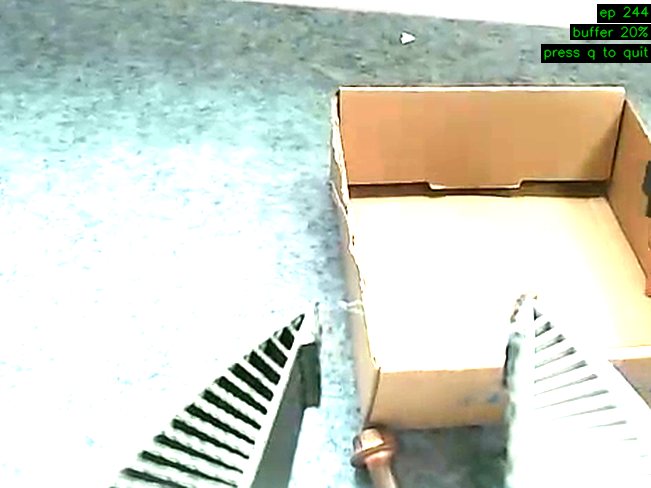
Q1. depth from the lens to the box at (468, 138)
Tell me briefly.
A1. It's about 317 mm away.

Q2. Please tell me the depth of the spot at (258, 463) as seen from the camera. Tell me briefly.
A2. Its depth is about 92 mm.

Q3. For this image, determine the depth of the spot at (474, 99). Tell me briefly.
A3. The spot at (474, 99) sits about 308 mm away.

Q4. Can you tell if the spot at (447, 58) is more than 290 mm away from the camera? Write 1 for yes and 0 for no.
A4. 1

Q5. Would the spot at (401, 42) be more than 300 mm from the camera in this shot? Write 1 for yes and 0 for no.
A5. 1

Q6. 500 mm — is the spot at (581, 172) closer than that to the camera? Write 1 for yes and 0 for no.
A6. 1

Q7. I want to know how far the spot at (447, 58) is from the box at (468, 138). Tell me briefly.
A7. 122 mm

